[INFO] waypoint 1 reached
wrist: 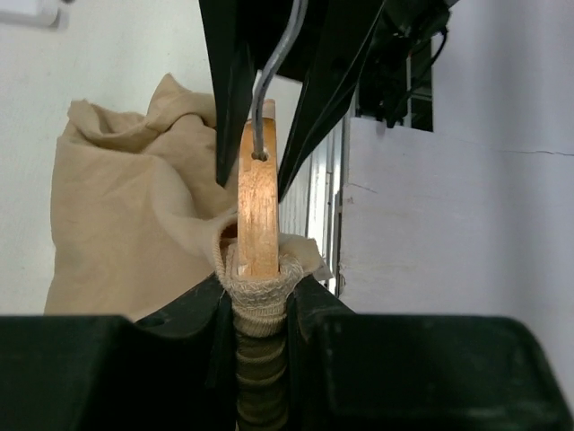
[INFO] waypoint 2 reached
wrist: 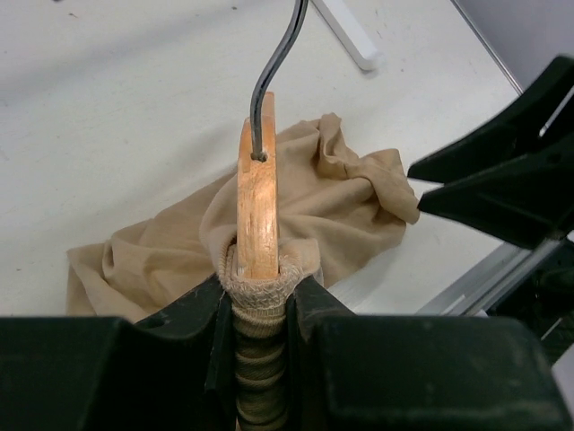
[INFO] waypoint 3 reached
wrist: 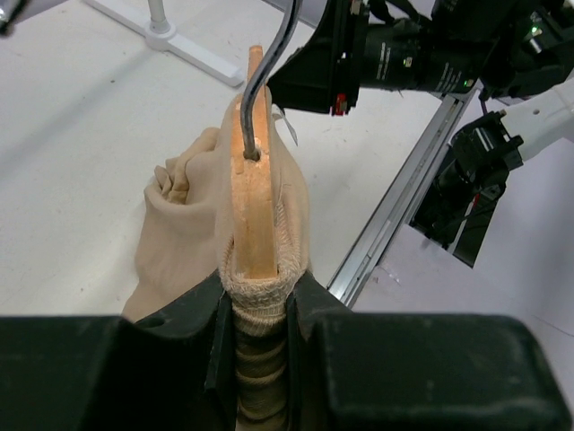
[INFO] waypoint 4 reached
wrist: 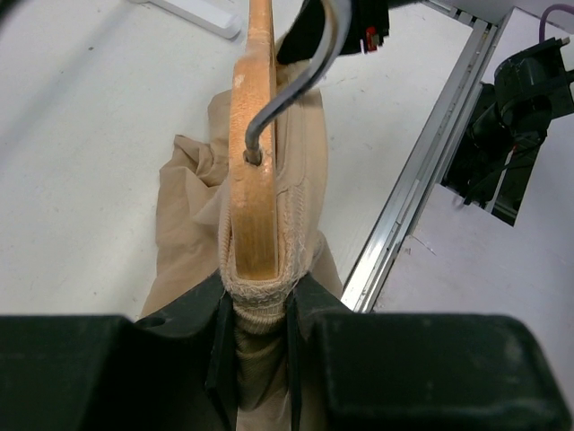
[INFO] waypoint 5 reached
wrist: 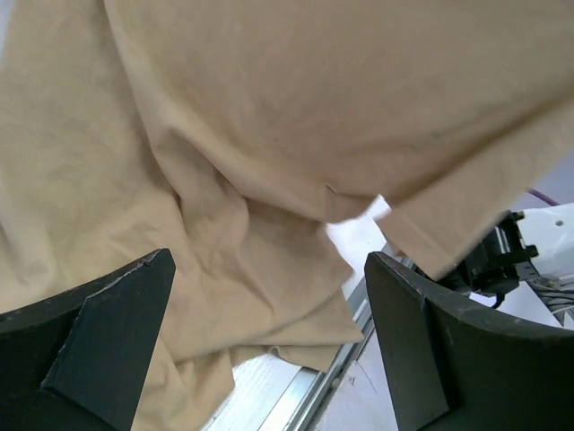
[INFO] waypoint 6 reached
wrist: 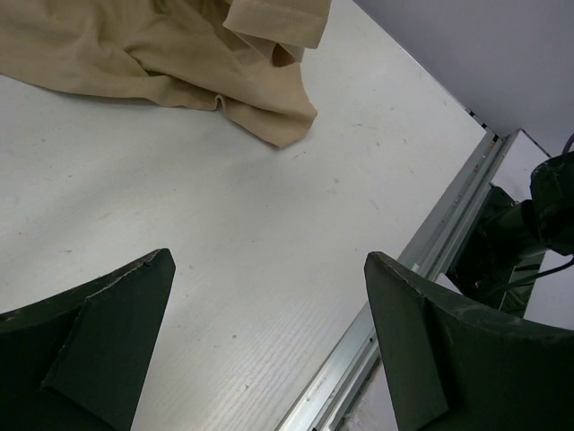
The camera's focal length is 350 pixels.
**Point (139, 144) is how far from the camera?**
about 31.9 centimetres

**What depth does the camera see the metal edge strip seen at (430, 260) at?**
about 40.1 centimetres

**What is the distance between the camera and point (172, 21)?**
about 35.2 centimetres

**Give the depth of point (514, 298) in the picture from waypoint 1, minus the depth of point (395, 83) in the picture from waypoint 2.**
-8.1 centimetres

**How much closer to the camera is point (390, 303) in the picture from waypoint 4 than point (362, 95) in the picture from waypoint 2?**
8.5 centimetres

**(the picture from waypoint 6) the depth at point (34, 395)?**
about 7.0 centimetres

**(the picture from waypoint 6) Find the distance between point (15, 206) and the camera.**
about 25.7 centimetres

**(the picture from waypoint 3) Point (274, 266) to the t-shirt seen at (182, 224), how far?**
about 35.3 centimetres

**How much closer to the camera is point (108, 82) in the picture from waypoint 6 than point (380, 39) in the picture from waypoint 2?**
24.1 centimetres

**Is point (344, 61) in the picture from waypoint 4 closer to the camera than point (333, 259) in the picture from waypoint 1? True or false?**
false

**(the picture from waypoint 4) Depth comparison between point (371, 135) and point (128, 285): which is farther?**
point (371, 135)

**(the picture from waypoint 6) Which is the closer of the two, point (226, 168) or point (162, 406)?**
point (162, 406)

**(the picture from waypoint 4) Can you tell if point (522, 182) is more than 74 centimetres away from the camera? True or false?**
false

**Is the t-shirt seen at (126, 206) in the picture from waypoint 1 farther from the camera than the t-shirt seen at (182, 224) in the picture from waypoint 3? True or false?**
false

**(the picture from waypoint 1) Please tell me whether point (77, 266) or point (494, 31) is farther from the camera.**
point (494, 31)

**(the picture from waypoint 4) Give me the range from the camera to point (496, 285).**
about 45.1 centimetres

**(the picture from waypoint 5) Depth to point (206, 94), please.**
about 30.3 centimetres

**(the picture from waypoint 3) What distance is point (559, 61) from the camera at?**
about 30.1 centimetres

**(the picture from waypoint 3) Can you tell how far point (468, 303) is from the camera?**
about 50.7 centimetres

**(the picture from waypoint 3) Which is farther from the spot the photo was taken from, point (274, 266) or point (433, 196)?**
point (433, 196)

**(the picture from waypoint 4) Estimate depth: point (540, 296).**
about 45.3 centimetres

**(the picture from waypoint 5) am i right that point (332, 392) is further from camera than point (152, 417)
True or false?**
true

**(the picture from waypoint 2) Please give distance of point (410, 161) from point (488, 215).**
about 28.2 centimetres

